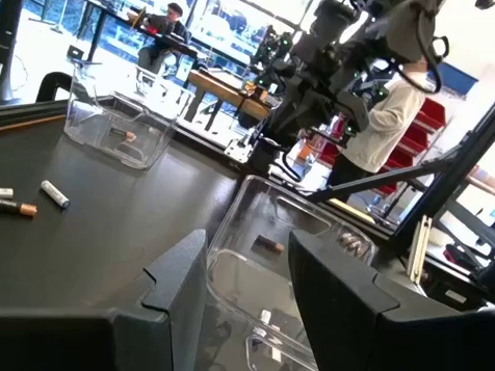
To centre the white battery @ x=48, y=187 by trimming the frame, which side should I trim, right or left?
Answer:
right
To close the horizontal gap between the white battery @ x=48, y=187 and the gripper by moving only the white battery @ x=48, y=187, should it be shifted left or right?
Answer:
right
